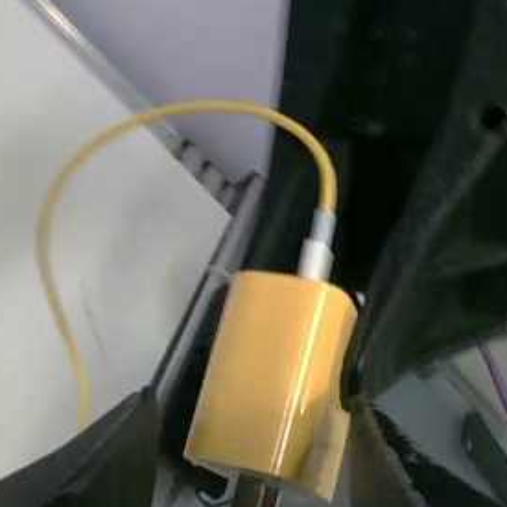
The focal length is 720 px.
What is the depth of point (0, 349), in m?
0.46
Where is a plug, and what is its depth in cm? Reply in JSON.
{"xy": [270, 413], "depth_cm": 14.6}
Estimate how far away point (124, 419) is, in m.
0.13
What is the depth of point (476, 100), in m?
0.18
